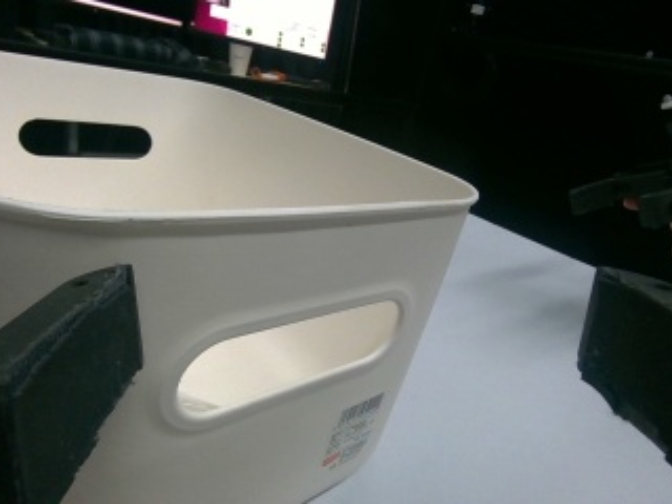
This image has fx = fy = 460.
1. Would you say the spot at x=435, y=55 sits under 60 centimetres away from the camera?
no
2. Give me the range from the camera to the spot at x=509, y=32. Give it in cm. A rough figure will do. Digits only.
131
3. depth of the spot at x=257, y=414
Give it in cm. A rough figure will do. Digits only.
15
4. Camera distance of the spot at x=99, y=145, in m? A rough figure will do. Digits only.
1.07
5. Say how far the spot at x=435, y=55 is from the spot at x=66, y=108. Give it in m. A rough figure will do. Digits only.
1.26
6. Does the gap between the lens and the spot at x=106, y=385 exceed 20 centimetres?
no
